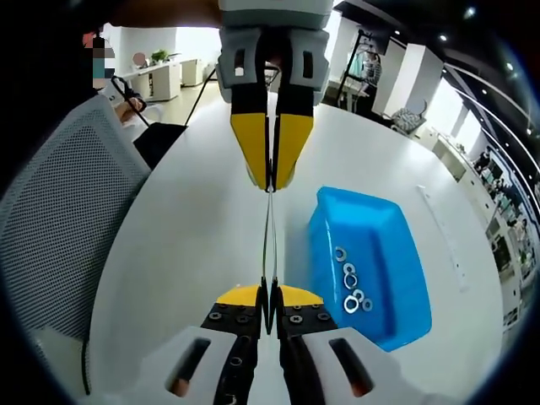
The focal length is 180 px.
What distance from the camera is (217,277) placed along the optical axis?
156mm

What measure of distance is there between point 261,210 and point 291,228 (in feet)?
0.140

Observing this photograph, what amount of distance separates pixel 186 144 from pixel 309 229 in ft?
0.848

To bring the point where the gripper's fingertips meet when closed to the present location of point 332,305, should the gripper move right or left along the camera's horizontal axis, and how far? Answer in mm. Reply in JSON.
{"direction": "right", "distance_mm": 42}

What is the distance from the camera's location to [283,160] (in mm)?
101

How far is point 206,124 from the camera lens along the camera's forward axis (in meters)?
0.348

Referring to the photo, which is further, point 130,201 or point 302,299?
point 130,201

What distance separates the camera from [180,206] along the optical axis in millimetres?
200

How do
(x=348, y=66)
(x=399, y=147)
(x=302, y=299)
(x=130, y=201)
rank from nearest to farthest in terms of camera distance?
(x=302, y=299) < (x=130, y=201) < (x=399, y=147) < (x=348, y=66)

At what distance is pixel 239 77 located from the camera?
0.296 feet

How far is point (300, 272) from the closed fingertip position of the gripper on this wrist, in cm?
5.5

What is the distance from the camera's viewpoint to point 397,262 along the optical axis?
168 millimetres

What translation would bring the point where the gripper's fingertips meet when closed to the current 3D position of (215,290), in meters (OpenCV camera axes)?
(-0.055, 0.017, 0.021)

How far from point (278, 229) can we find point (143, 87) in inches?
148.79

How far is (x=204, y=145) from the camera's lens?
0.956ft

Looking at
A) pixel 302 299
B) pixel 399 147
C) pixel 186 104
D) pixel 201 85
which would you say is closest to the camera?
pixel 302 299

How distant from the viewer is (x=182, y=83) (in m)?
2.930

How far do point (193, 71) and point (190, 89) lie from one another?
1.405 ft

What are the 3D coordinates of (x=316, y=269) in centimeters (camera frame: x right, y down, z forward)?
(4.5, 6.2, 16.3)

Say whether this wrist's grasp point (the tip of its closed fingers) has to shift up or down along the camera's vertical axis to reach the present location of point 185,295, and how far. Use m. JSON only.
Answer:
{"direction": "down", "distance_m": 0.021}

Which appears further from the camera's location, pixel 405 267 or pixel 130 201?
pixel 130 201

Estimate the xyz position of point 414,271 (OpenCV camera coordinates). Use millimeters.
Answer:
(158, 72, 140)

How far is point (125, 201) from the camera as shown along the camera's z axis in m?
0.194

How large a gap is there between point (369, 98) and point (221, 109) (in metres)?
2.232

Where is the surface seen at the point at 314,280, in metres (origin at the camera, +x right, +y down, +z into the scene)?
(0.043, 0.074, 0.164)

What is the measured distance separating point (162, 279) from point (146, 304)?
0.032 meters

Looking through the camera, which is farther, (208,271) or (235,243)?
(235,243)
